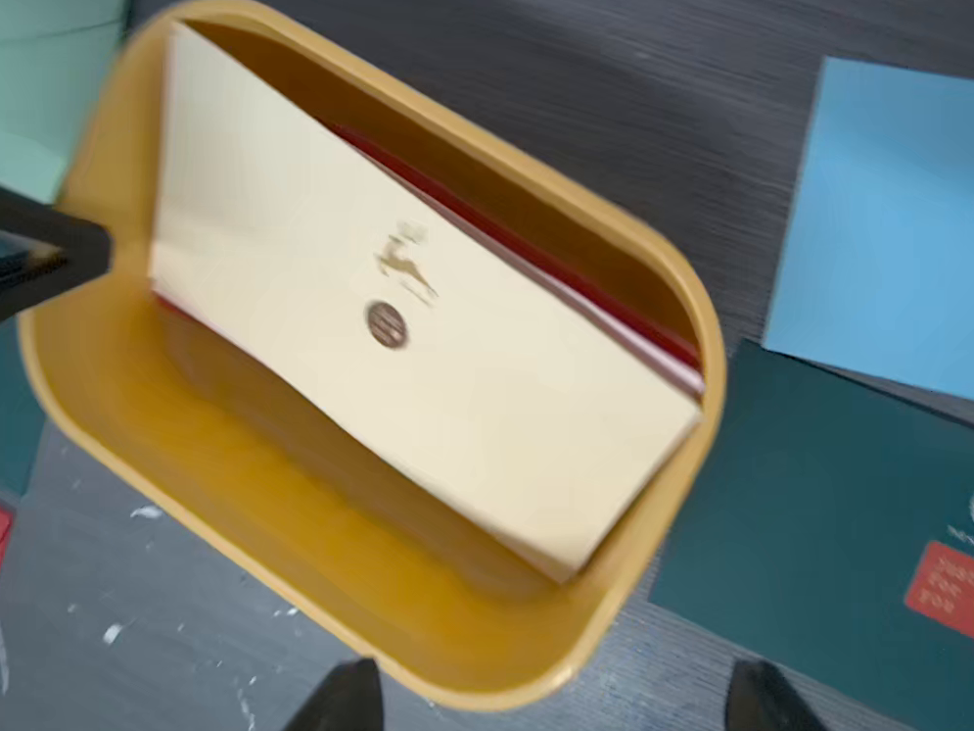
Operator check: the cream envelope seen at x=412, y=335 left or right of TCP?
Left

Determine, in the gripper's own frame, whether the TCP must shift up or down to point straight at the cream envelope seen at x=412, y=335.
Down

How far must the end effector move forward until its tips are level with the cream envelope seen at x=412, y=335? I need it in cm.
15.0 centimeters

